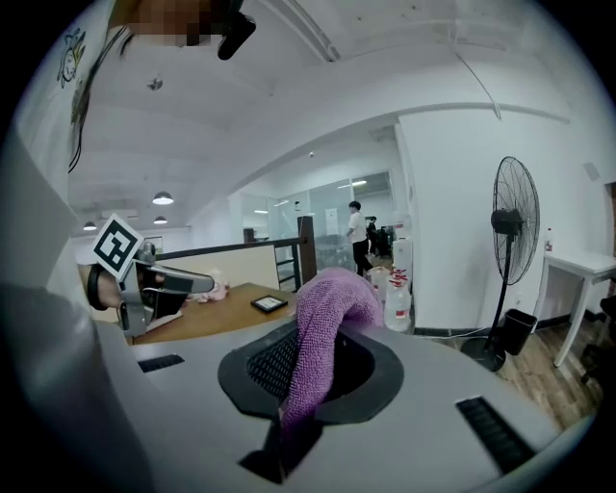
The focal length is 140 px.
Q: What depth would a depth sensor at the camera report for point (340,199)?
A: 3.65 m.
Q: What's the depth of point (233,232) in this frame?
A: 3.40 m.
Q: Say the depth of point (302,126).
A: 1.57 m.
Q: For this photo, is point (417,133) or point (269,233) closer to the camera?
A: Point (417,133).
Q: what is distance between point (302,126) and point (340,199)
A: 2.26 m.
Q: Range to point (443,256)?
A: 0.97 m.
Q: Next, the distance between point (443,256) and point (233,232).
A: 4.01 m.
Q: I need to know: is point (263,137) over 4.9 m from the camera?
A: No.
